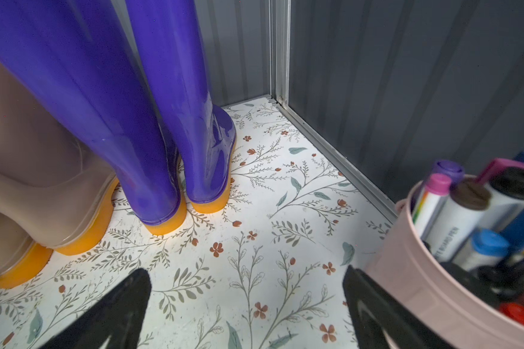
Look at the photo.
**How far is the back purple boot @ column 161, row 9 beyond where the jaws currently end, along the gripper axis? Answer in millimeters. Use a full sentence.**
Along the gripper's pointing direction, the back purple boot @ column 161, row 9 lies ahead of the fingertips by 84 mm.

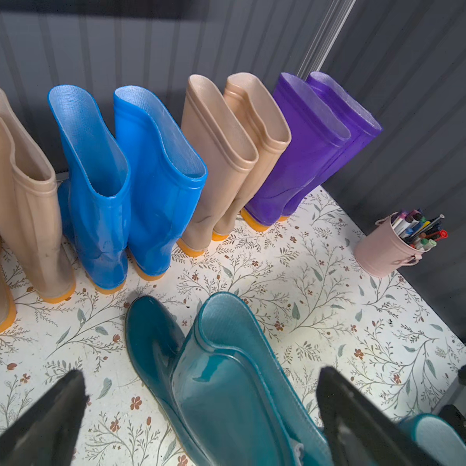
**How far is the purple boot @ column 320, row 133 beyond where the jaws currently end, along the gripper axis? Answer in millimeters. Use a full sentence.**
Along the gripper's pointing direction, the purple boot @ column 320, row 133 lies ahead of the fingertips by 359 mm.

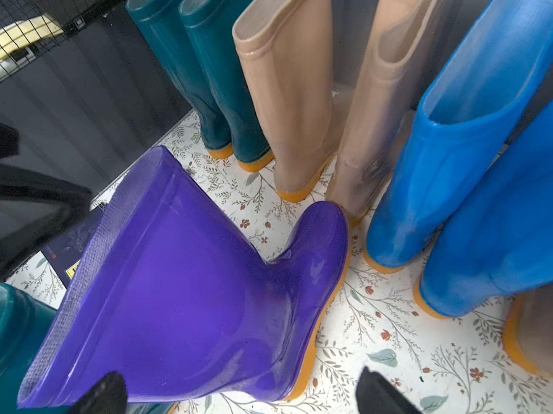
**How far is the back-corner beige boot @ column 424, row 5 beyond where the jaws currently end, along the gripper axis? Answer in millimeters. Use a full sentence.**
Along the gripper's pointing direction, the back-corner beige boot @ column 424, row 5 lies ahead of the fingertips by 214 mm.

